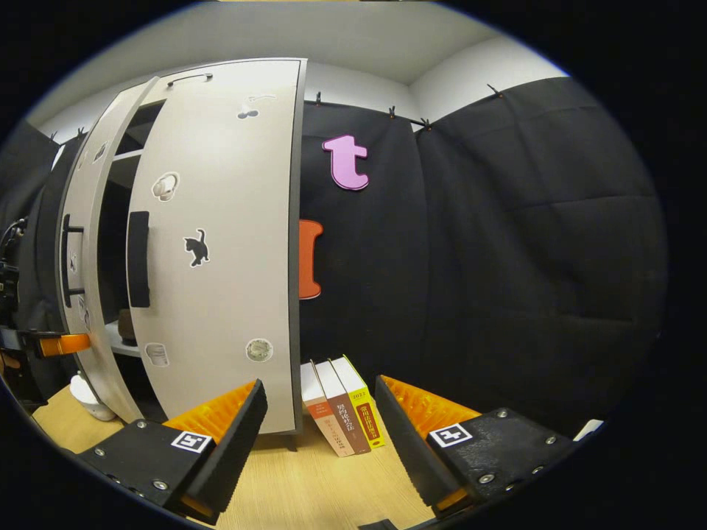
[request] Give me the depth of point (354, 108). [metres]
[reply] approx. 0.996 metres
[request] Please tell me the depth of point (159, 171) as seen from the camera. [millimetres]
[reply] approx. 239 millimetres
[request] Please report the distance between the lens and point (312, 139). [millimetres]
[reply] approx. 902 millimetres
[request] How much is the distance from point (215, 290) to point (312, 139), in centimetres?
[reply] approx. 90.5 centimetres
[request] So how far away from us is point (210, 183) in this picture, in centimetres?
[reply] approx. 28.6 centimetres
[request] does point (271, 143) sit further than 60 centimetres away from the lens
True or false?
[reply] false
